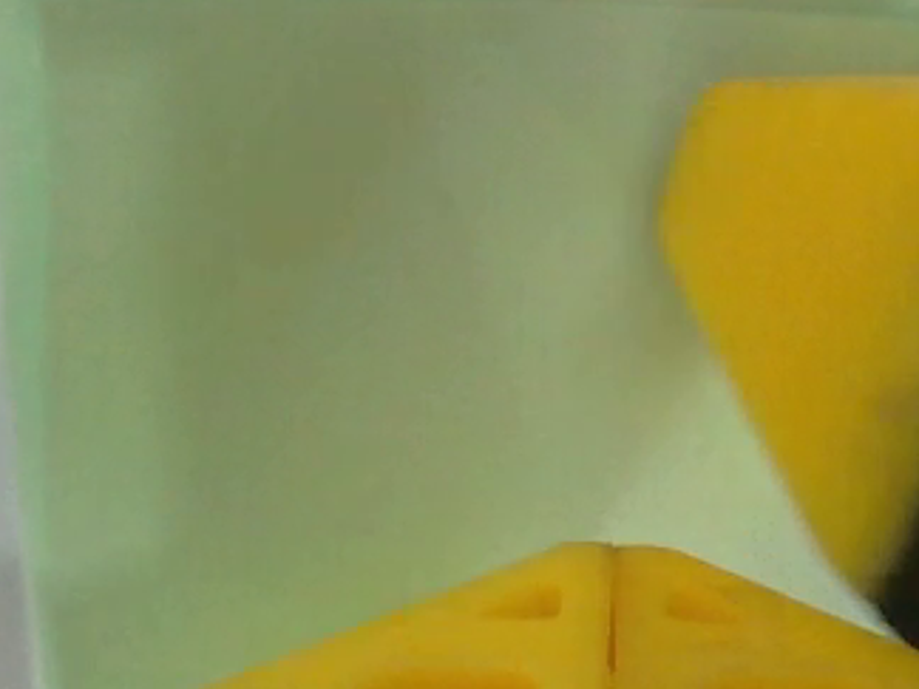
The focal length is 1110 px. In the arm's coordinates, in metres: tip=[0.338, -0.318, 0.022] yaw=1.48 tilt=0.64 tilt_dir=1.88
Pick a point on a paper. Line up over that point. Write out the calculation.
Paper: pixel (466, 236)
Where the gripper would land: (557, 556)
Error right in the picture ≈ -0.008 m
Error up in the picture ≈ 0.031 m
Picture right, in the arm's axes = (cos(yaw), sin(yaw)) = (cos(1.48), sin(1.48)) = (0.091, 0.996)
Picture up, in the arm's axes = (-sin(yaw), cos(yaw)) = (-0.996, 0.091)
Move = error right · picture right + error up · picture up = -0.008 · (0.091, 0.996) + 0.031 · (-0.996, 0.091) = (-0.032, -0.005) m
New position = tip + move = (0.338, -0.318) + (-0.032, -0.005) = (0.306, -0.323) m
Length of the move = √((-0.032)² + (-0.005)²) = 0.032 m
Lined up before the move (within 0.02 m)? 0.032 ≥ 0.02, so no
